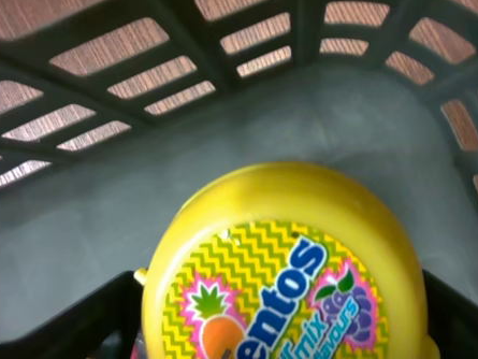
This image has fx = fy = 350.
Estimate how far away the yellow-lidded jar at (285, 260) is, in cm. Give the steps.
Real span ≈ 4.9 cm
Endpoints: (153, 260), (417, 260)
Span in pixels = 417 − 153 = 264 px
Distance = focal length × real span / span in pixels = 350 × 4.9 / 264 = 6.5 cm
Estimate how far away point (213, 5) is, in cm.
8.1
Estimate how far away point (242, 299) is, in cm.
6.0
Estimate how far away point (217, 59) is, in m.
0.108
